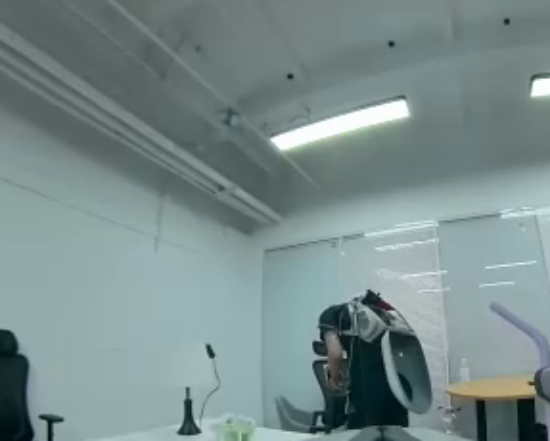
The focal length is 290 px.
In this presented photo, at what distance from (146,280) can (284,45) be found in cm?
257.2

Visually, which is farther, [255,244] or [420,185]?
[255,244]

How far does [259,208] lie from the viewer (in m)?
3.651

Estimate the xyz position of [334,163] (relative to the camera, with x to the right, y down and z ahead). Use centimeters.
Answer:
(76.0, -77.1, 388.6)

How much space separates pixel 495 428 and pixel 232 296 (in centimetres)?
326.4

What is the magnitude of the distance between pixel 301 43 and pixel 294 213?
203.3 centimetres

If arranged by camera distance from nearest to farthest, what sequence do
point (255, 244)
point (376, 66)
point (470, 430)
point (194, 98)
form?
1. point (470, 430)
2. point (376, 66)
3. point (194, 98)
4. point (255, 244)

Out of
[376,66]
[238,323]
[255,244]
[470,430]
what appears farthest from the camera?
[255,244]

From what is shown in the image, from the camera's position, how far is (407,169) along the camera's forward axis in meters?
3.216

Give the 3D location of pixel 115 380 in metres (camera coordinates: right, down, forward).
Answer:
(-1.437, 1.249, 2.247)

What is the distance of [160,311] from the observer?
2.825m

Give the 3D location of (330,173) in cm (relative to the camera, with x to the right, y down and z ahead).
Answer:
(70.8, -63.5, 386.0)

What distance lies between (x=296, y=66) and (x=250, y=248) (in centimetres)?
236.4

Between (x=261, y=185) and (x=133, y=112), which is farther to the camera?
(x=261, y=185)

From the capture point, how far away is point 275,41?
278.7 cm

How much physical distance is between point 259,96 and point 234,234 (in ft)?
5.714

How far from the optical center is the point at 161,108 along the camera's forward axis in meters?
3.240

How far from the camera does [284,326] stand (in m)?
3.399

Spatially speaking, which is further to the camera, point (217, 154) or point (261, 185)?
point (261, 185)

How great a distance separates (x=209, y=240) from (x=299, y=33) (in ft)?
7.912

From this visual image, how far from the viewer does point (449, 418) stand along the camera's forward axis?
1.865m

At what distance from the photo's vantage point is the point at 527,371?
5.410ft

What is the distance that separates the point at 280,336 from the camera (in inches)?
133.24
